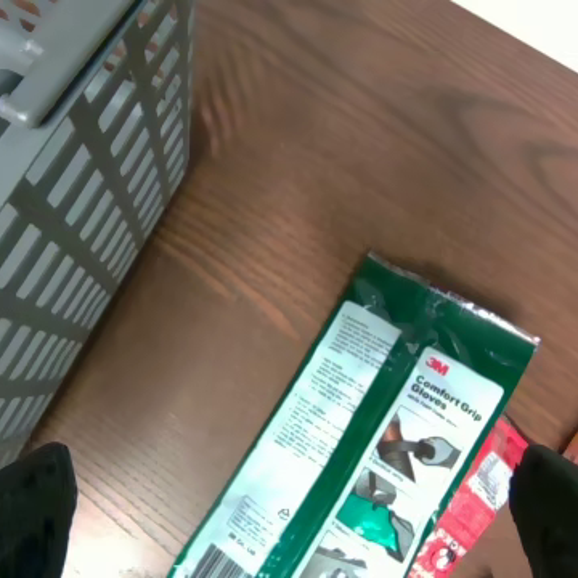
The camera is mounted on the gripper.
**Question:** As seen from the wrist camera, should the red packet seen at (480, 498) be pushed left or right so that it lines up with the gripper?
**Answer:** left

**Question:** In the camera frame, which vertical direction should the end effector take to move toward the red packet: up or down?
**Answer:** down

